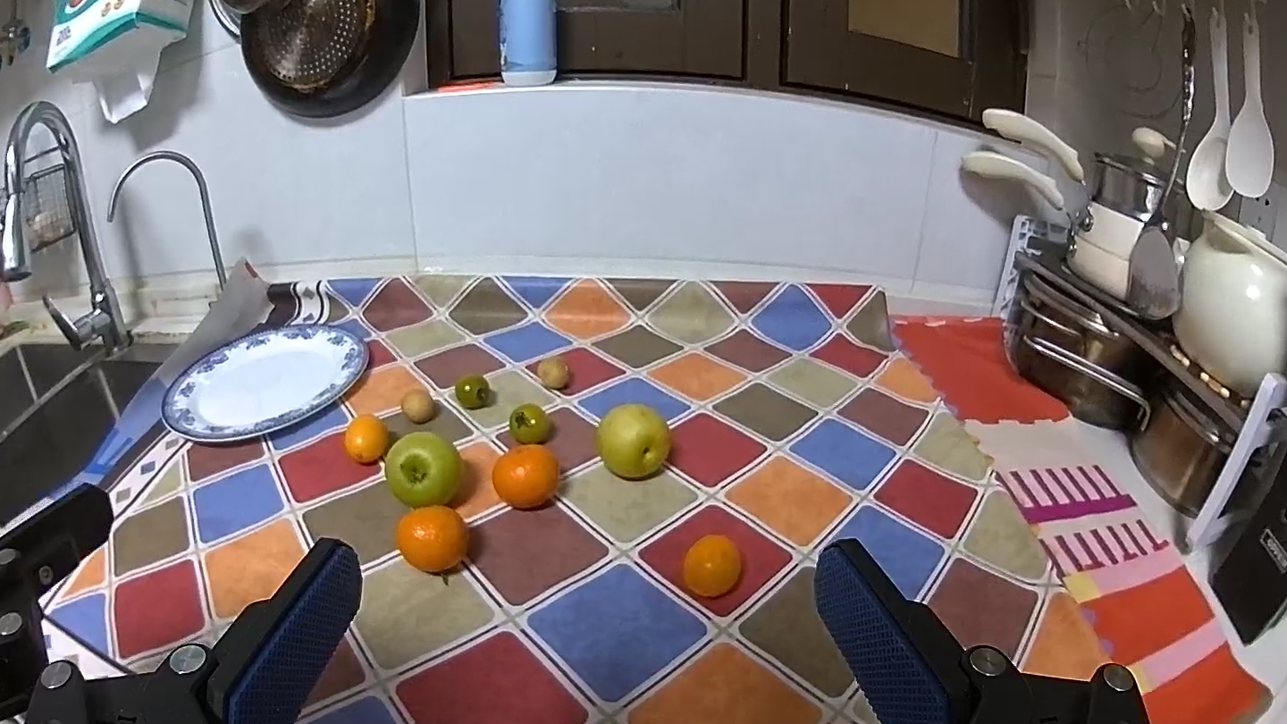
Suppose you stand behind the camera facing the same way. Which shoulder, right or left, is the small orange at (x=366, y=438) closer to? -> Left
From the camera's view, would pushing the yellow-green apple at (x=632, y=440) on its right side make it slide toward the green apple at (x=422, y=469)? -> Yes
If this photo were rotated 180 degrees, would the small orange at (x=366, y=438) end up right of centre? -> Yes
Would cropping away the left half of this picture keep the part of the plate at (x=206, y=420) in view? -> No
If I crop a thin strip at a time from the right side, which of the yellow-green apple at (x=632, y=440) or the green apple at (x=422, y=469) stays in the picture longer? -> The green apple
